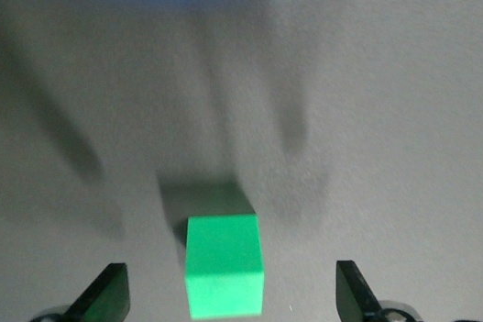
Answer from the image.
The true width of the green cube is 3.5 cm.
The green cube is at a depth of 15.9 cm.
